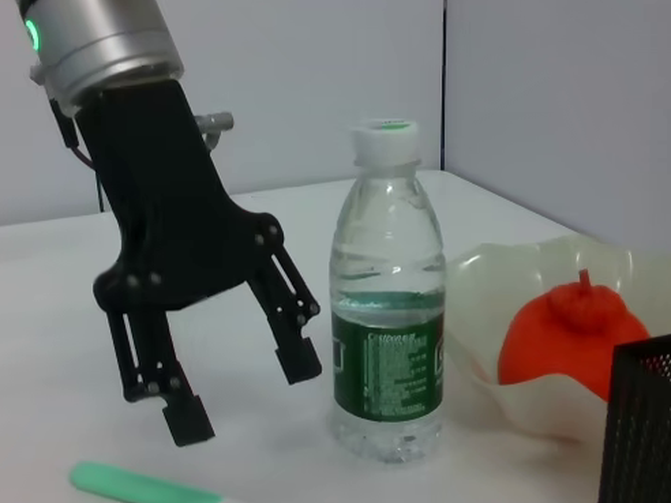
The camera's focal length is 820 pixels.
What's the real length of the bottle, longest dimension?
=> 17.7cm
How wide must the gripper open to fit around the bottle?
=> 5.9cm
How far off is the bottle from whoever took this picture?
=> 40.5cm
